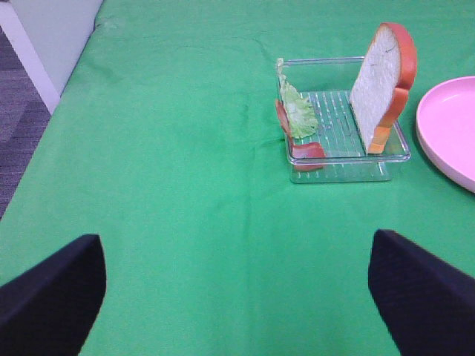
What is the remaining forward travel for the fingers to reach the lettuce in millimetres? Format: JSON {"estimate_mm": 407}
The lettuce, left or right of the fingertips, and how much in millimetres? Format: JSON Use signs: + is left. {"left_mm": -95}
